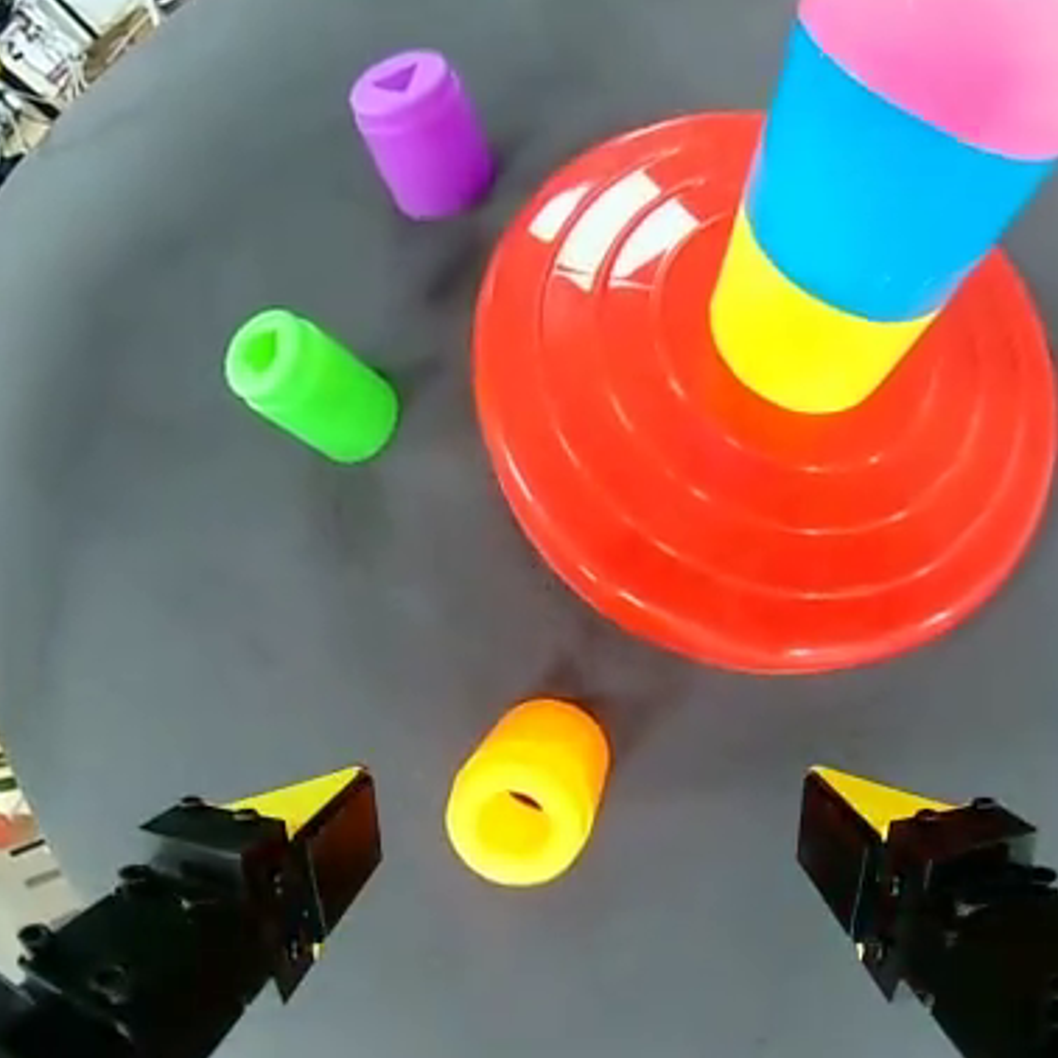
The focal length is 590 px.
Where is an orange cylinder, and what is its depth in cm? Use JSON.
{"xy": [527, 796], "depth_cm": 10.1}
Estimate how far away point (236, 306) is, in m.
0.17
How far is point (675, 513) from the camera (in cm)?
12.9
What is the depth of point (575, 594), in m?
0.15
